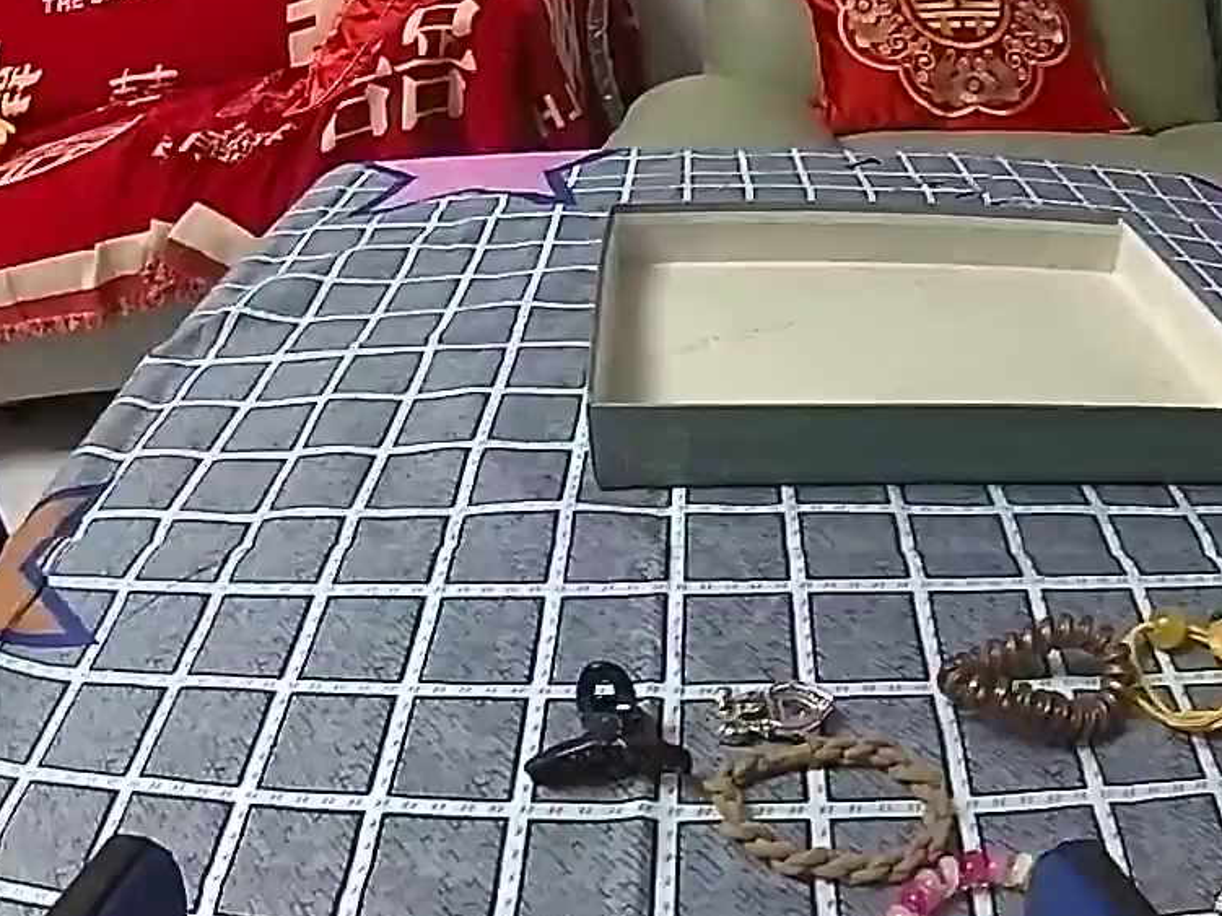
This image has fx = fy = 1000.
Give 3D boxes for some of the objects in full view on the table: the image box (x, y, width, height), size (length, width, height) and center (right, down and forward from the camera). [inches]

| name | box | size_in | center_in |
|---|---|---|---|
| black hair clip | [526, 662, 167, 127] | [1.6, 0.9, 0.8] | [0.0, 2.8, 10.1] |
| brown coil hair tie | [937, 615, 200, 132] | [2.3, 1.5, 0.7] | [4.9, 2.5, 10.3] |

